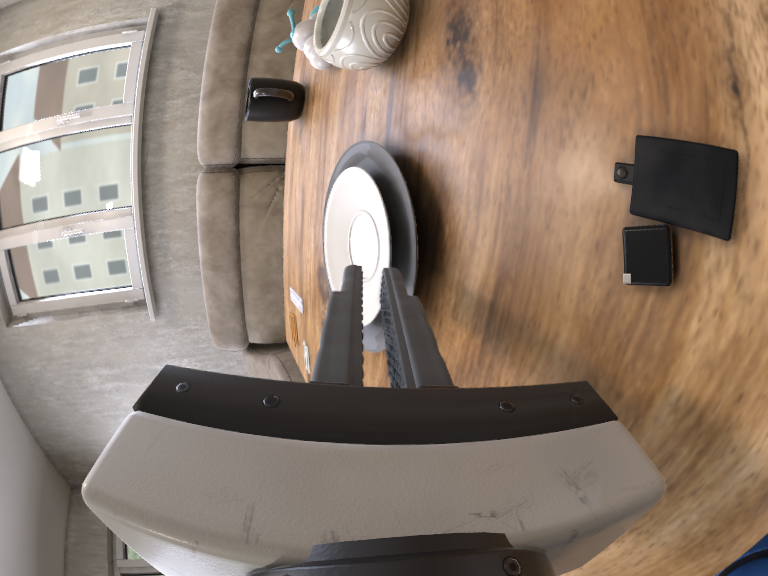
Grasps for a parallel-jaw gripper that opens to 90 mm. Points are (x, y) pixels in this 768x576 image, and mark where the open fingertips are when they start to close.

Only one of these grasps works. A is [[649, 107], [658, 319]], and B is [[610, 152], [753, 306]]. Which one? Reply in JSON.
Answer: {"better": "A", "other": "slips"}

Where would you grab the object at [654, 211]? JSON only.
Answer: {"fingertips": [[623, 307], [709, 115]]}

